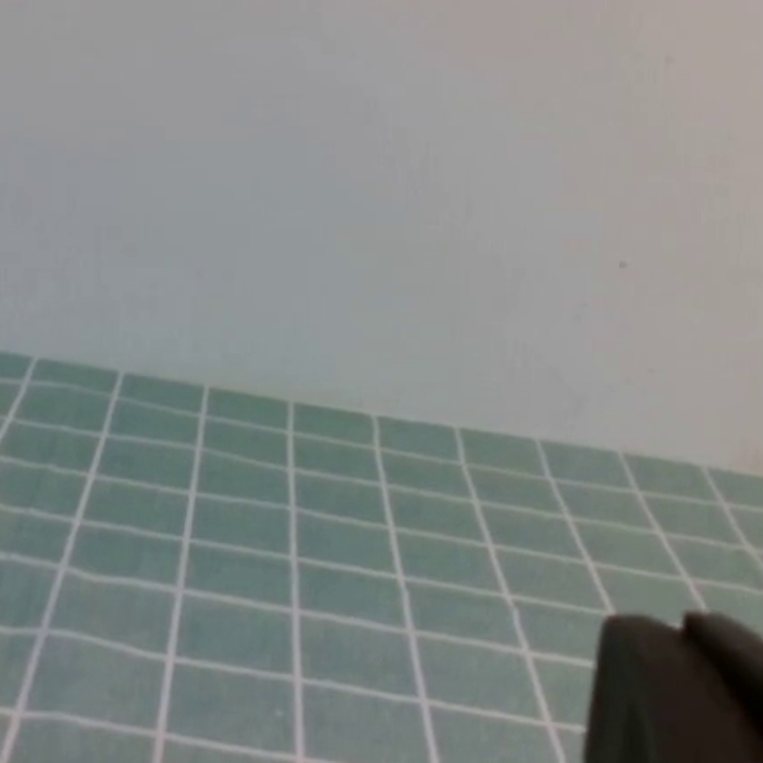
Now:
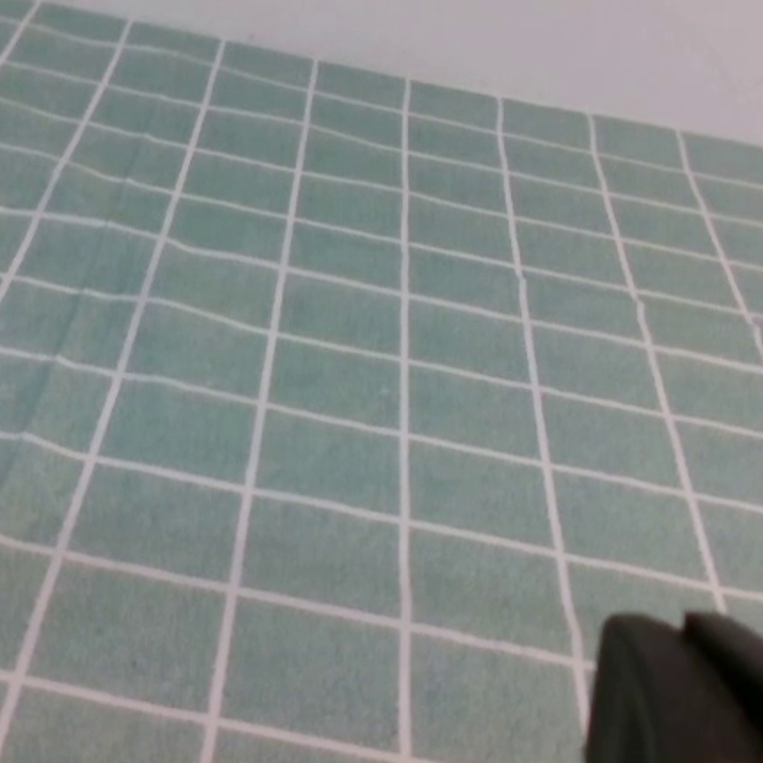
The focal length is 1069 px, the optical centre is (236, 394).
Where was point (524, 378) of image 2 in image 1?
[412, 692]
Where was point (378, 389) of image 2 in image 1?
[274, 712]
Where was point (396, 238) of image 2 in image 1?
[286, 554]
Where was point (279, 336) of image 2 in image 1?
[176, 661]
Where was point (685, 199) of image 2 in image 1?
[549, 504]
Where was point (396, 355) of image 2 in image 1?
[290, 675]
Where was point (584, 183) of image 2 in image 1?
[456, 493]
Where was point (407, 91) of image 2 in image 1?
[291, 412]
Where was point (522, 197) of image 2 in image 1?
[400, 509]
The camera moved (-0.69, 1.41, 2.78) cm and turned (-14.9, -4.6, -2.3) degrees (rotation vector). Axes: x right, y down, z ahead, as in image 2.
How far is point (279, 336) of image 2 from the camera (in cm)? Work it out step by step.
In image 1: (176, 661)
Lens distortion: small
Corrected for the turn = (176, 661) rotated by (14.9, 4.6, 2.3) degrees = (258, 377)
Parallax in y = 377 - 336 = 41 px
Pixels from centre = 377 - 394 = -17 px
Depth = (focal length * move down - pixels from centre * move ahead) / parallax = (1069 * 1.41 - (-17) * 2.78) / 41 = (1507.29 - (-47.26)) / 41 = 1554.55 / 41 = 37.9 cm
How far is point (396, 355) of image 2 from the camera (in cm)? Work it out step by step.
In image 1: (290, 675)
Lens distortion: small
Corrected for the turn = (290, 675) rotated by (14.9, 4.6, 2.3) degrees = (368, 395)
Parallax in y = 395 - 355 = 40 px
Pixels from centre = 395 - 394 = 1 px
Depth = (focal length * move down - pixels from centre * move ahead) / parallax = (1069 * 1.41 - 1 * 2.78) / 40 = (1507.29 - 2.78) / 40 = 1504.51 / 40 = 37.6 cm
